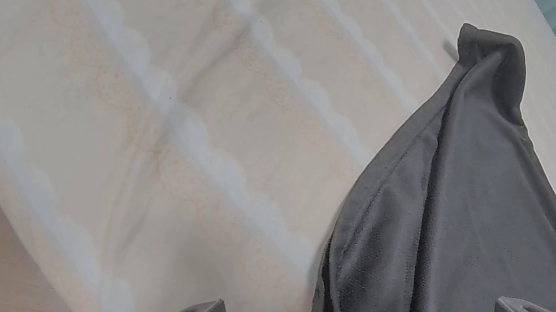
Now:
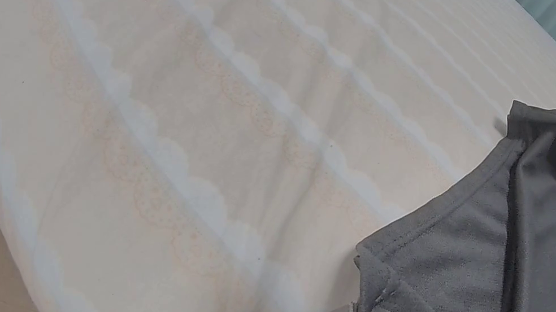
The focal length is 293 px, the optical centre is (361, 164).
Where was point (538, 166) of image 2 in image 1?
[480, 92]
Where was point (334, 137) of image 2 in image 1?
[265, 14]
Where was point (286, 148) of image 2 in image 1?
[216, 15]
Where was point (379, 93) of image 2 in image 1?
out of view
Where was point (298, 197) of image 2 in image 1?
[218, 56]
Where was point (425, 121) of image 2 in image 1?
[364, 21]
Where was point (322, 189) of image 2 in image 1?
[244, 54]
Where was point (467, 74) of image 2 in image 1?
out of view
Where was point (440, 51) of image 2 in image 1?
out of view
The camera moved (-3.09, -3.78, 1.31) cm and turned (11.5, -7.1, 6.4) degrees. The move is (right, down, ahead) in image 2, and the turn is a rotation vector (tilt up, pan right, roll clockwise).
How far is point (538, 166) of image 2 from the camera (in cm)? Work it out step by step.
In image 1: (480, 92)
Lens distortion: too large to triangulate
Estimated depth ~ 26.9 cm
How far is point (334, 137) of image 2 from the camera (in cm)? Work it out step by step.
In image 1: (265, 14)
Lens distortion: too large to triangulate
Estimated depth ~ 18.2 cm
